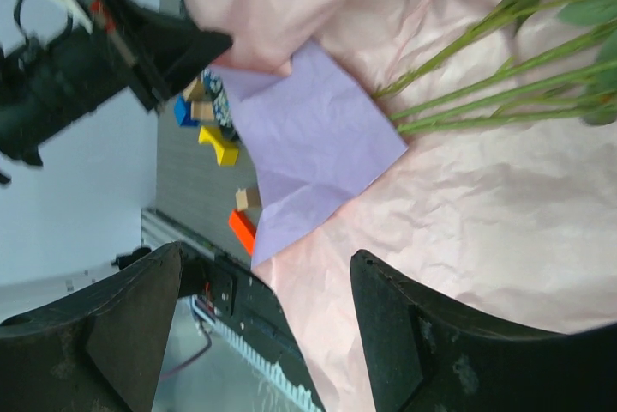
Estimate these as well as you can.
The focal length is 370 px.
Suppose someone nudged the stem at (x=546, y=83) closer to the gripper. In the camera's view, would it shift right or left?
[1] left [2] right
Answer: [1] left
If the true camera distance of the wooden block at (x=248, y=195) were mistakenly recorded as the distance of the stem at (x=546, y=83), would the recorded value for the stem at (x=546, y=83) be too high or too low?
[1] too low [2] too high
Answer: [2] too high
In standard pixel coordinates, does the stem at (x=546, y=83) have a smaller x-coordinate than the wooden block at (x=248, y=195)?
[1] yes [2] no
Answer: [2] no
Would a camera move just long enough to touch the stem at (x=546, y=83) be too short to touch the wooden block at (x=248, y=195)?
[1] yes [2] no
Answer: [1] yes
